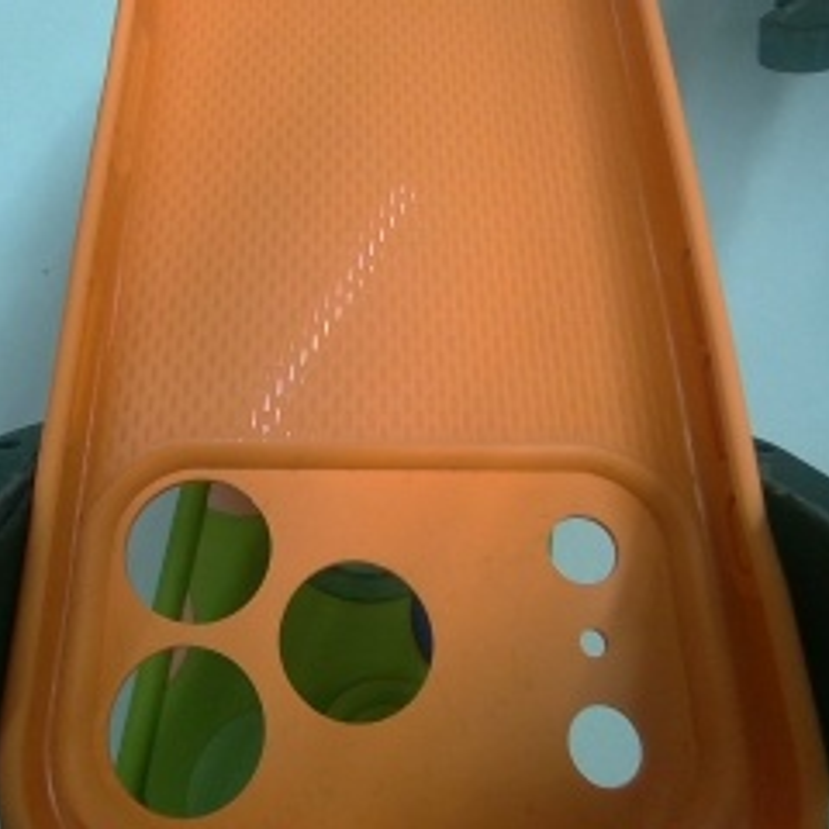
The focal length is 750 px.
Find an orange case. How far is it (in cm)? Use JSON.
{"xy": [385, 312], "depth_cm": 8.6}
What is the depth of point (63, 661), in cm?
7.1
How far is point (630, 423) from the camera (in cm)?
8.0
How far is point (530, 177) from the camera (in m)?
0.092
